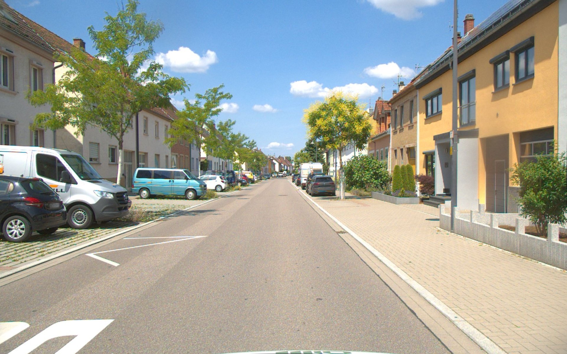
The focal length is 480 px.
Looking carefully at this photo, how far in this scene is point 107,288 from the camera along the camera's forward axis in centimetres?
679

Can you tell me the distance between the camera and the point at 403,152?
3379 centimetres

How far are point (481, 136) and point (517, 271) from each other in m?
13.7

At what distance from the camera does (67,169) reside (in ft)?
44.7

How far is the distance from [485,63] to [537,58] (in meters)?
4.16

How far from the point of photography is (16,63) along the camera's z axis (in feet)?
71.6

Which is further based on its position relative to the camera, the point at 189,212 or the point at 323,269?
the point at 189,212

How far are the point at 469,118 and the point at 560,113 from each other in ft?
24.6

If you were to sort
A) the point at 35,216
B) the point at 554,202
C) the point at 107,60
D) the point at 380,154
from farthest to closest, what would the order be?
the point at 380,154
the point at 107,60
the point at 35,216
the point at 554,202

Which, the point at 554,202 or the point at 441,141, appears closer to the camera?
the point at 554,202

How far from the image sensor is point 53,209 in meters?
11.5

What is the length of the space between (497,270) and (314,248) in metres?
3.79

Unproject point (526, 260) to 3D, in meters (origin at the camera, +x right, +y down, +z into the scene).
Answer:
(4.02, 1.40, 8.06)

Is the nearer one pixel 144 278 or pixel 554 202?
pixel 144 278

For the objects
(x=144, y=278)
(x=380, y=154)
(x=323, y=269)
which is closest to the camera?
(x=144, y=278)

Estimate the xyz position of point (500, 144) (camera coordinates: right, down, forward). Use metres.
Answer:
(8.34, -1.11, 18.67)

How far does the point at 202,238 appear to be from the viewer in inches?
472

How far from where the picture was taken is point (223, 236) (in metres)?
12.2

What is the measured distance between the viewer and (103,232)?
1372cm

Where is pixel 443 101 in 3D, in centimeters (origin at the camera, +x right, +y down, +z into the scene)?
(805, -358, 2468)

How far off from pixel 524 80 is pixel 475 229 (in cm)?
750

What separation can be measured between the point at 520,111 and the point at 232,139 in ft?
117

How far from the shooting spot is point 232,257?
29.5ft
